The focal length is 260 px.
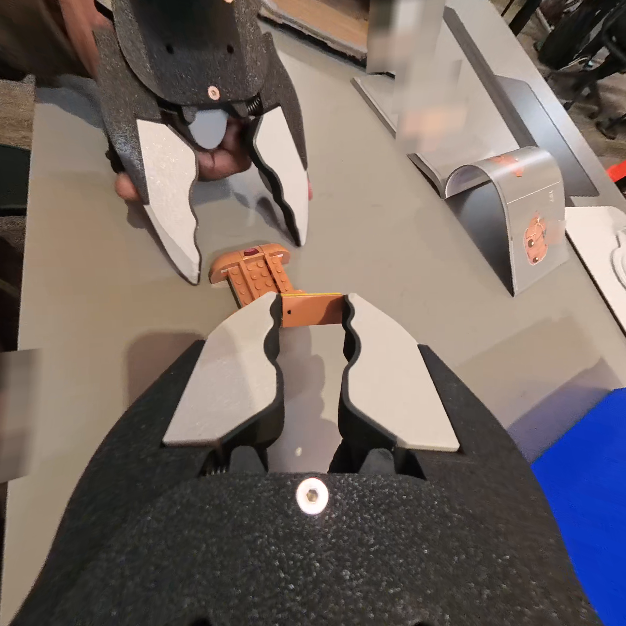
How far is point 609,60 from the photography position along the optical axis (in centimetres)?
246.5

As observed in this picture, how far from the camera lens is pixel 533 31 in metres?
3.136

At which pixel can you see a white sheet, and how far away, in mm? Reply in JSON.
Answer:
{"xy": [592, 233], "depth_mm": 359}

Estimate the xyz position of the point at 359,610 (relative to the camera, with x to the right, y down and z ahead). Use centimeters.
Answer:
(0.7, 4.3, 3.8)

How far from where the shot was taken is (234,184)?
232mm

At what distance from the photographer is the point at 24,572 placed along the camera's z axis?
12.5 cm

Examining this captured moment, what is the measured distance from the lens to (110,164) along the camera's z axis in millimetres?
205

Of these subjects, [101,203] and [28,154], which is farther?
[28,154]

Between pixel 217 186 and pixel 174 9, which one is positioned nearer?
pixel 174 9

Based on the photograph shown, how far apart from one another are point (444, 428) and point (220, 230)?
20.6 cm

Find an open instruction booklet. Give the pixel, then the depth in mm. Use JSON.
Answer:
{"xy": [501, 189], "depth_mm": 255}

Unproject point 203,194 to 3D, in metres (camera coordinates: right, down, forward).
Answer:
(-0.092, -0.100, 0.220)

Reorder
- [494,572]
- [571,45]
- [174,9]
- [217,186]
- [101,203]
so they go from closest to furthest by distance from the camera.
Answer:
1. [494,572]
2. [174,9]
3. [101,203]
4. [217,186]
5. [571,45]

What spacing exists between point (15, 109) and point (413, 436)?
1751mm

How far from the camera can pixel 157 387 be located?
7.5 centimetres

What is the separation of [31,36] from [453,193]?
370mm

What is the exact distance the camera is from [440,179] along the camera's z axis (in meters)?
0.296

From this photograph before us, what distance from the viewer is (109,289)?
0.176 meters

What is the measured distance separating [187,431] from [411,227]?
276 millimetres

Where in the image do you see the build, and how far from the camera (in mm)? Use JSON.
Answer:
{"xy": [257, 274], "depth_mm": 192}
